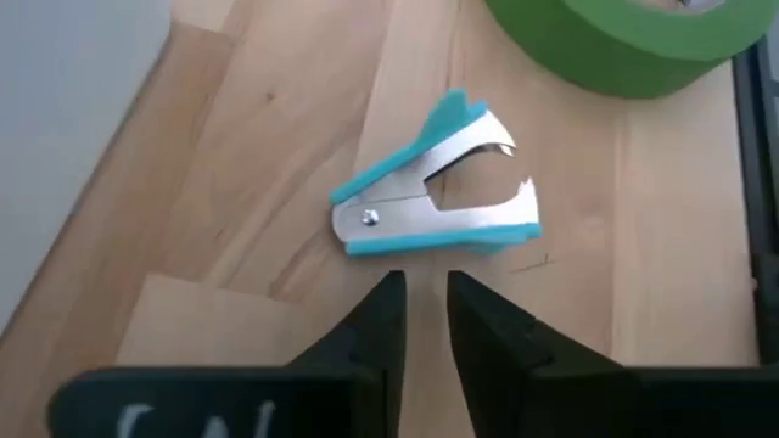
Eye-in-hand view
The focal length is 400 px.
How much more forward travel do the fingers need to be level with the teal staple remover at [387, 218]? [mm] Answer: 9 millimeters
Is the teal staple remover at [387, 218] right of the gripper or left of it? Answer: Left
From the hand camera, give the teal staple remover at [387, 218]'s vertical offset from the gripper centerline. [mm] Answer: 18 millimeters up
